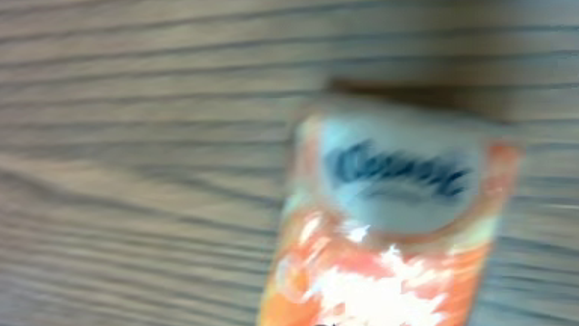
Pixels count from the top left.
the surface at <166, 196> depth value - 6.3 in
the surface at <517, 38> depth (from camera) - 4.4 in
lens-to-surface at <552, 91> distance - 4.4 in
the surface at <6, 138> distance from lens - 6.7 in
the surface at <517, 38>–the surface at <552, 91> distance - 0.6 in
